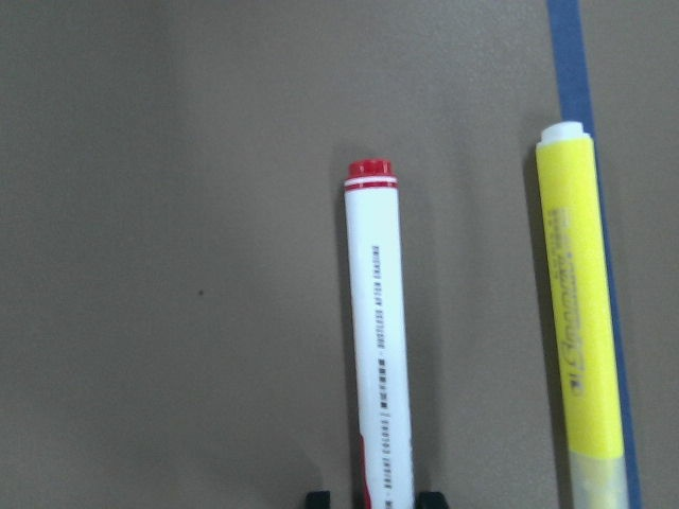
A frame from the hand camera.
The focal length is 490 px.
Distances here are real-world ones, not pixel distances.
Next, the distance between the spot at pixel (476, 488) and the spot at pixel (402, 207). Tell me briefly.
Looks like 93 mm.
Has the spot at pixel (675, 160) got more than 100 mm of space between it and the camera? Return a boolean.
True
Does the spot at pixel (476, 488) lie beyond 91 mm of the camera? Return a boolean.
True
